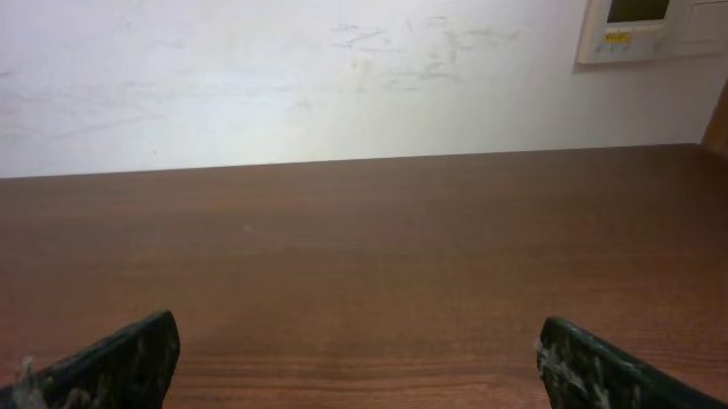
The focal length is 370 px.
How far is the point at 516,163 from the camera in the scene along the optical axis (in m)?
0.590

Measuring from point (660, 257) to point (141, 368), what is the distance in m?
0.464

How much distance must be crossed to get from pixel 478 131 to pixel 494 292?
341 mm

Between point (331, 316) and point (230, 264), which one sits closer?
point (331, 316)

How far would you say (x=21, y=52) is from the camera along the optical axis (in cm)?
54.2

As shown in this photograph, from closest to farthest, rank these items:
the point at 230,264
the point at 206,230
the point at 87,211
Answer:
the point at 230,264 < the point at 206,230 < the point at 87,211

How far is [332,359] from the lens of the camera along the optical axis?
28.9cm

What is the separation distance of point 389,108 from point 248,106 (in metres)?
0.224

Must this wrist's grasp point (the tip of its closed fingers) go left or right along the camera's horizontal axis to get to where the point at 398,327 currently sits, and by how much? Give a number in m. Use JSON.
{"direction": "right", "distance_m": 0.032}

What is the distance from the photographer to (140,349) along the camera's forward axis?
0.079 metres

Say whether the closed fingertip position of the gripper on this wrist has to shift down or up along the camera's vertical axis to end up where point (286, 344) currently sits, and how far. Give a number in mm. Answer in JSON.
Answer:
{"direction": "down", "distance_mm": 83}

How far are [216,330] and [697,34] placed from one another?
2.428 ft

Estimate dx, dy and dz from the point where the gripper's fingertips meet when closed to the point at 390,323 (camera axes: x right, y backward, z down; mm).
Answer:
(26, -224, 69)

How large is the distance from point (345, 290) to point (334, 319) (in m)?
0.037

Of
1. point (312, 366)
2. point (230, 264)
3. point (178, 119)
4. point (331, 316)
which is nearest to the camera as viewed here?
point (312, 366)

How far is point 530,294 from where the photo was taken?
339mm

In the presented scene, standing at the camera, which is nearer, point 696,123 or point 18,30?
point 18,30

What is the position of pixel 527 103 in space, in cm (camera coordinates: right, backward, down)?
(26.6, -58.9, -15.9)

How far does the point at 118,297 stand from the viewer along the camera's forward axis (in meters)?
0.363

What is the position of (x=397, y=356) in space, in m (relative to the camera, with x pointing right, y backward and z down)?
(0.029, -0.290, 0.121)

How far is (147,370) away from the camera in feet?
0.268

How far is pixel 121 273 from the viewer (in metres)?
0.397

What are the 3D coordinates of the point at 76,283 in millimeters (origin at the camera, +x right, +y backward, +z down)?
(-300, -385, 85)

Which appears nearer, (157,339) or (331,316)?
(157,339)

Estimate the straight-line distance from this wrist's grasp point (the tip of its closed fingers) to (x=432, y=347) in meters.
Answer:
0.224

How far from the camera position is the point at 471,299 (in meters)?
0.338

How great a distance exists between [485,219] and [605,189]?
195 millimetres
